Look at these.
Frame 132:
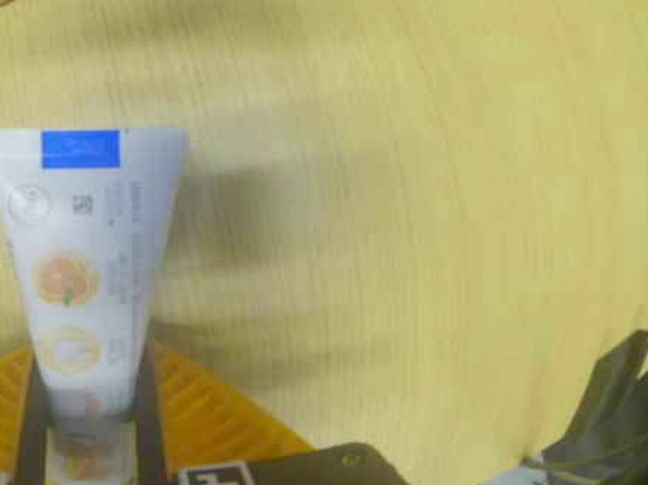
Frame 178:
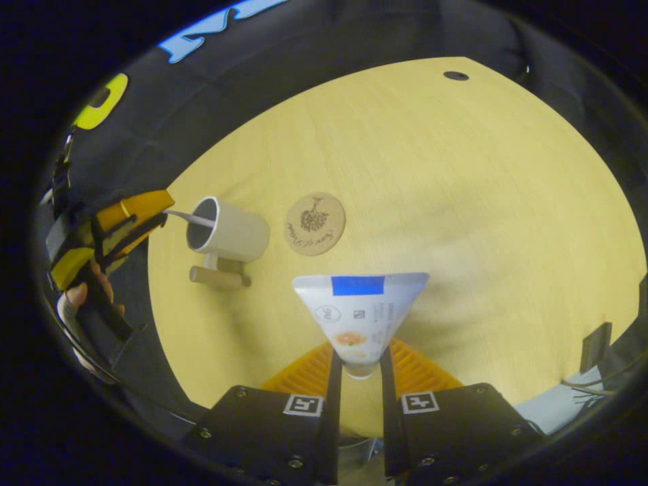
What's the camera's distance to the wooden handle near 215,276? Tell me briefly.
10.1 inches from the camera.
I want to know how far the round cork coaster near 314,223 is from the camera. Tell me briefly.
11.5 inches or so.
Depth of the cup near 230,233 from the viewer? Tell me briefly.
About 10.0 inches from the camera.
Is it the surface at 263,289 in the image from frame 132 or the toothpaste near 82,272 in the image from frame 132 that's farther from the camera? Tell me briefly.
The surface at 263,289 in the image from frame 132 lies farther out.
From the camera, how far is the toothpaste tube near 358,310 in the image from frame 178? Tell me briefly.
3.3 inches from the camera.
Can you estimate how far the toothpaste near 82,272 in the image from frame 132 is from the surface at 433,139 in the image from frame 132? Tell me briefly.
They're about 6.1 inches apart.
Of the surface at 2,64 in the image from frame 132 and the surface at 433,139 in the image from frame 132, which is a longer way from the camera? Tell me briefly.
The surface at 433,139 in the image from frame 132 is further away.
